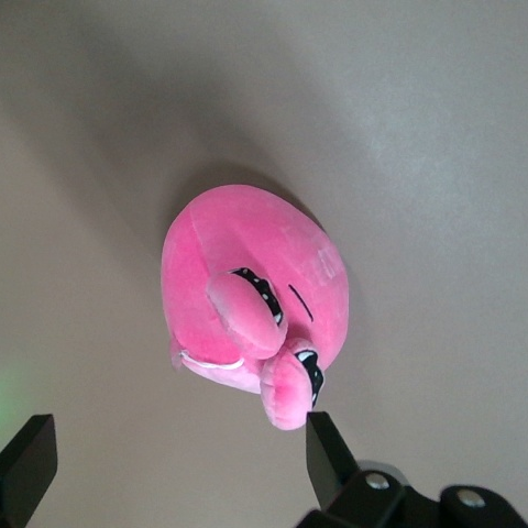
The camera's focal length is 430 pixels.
Please check if the fingers are aligned to the toy at pixel (x=251, y=298) within 20 mm. no
Distance the end effector must still advance to draw level with the toy at pixel (x=251, y=298)? Roughly is fine. 91 mm
